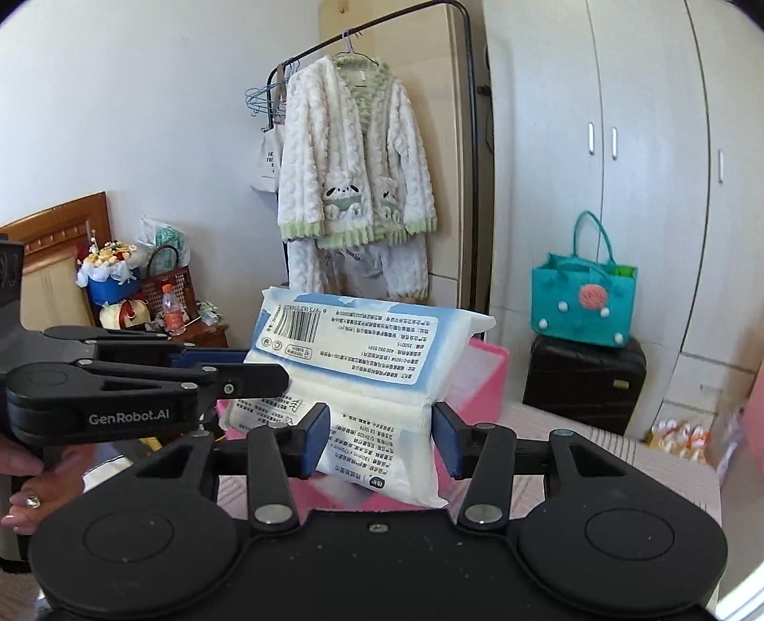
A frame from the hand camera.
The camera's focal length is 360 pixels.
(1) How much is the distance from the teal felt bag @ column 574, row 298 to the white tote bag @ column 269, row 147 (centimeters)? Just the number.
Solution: 123.1
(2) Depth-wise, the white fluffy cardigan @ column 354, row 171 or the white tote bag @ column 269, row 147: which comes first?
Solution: white fluffy cardigan
